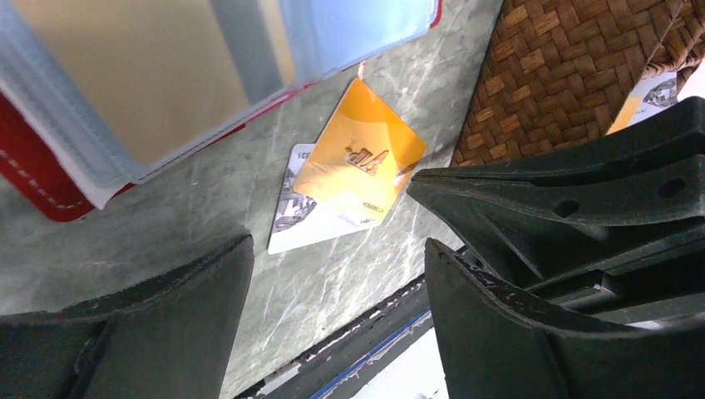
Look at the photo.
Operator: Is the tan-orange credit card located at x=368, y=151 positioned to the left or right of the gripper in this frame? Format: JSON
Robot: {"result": "right"}
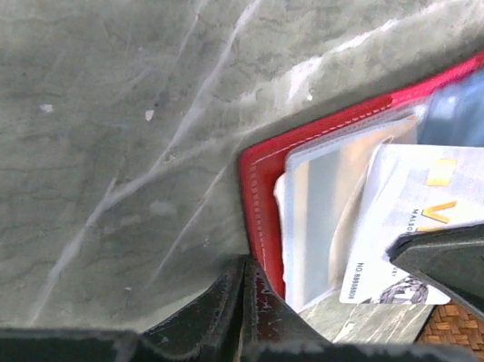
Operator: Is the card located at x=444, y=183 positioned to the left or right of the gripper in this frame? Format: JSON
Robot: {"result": "right"}
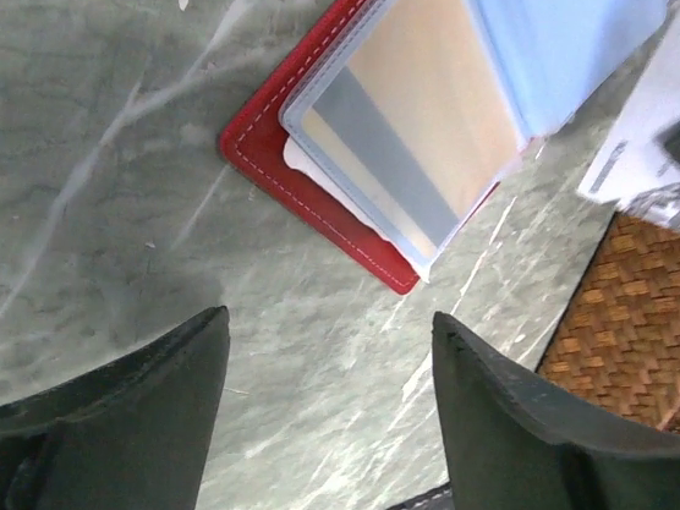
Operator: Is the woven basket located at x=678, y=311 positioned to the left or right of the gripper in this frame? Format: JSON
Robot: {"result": "right"}
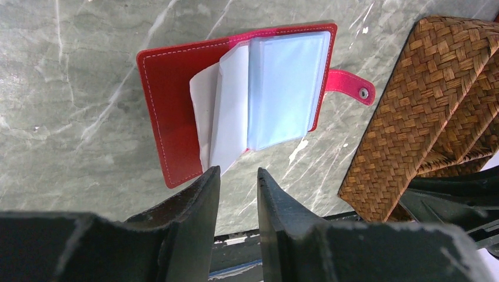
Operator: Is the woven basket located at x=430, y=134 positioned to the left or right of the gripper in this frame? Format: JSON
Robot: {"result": "right"}
